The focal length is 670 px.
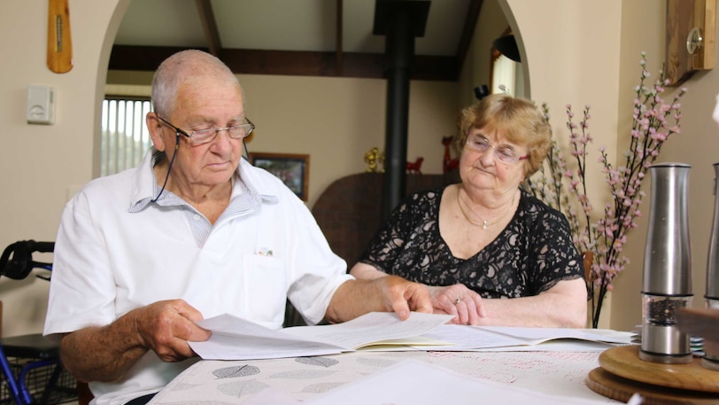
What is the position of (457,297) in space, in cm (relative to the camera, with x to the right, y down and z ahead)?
(21, 21, 146)

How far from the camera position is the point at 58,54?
2785 mm

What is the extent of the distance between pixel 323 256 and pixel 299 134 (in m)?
5.59

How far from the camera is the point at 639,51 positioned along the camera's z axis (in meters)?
2.59

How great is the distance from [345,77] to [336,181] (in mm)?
1252

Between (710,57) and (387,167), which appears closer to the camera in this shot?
(710,57)

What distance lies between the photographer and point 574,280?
71.2 inches

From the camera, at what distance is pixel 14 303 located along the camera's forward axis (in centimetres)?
274

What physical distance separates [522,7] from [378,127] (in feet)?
14.1

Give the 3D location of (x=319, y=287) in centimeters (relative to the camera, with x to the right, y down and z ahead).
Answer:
(-9, 20, 157)

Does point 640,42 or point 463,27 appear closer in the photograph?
point 640,42

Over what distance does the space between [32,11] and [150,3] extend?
369cm

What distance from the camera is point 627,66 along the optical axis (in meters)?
2.69

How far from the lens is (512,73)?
4312 mm

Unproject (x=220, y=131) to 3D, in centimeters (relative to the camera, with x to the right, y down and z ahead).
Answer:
(-30, -15, 144)

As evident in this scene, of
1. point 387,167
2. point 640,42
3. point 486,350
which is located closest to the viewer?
point 486,350

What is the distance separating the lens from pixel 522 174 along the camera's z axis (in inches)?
80.9

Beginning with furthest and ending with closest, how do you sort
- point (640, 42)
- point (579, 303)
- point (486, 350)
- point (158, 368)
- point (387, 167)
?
point (387, 167), point (640, 42), point (579, 303), point (158, 368), point (486, 350)

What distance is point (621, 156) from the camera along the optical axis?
2721mm

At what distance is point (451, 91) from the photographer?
23.4ft

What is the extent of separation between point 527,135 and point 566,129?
0.85 metres

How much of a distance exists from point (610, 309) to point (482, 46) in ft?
10.7

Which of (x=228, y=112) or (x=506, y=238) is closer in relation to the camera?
(x=228, y=112)
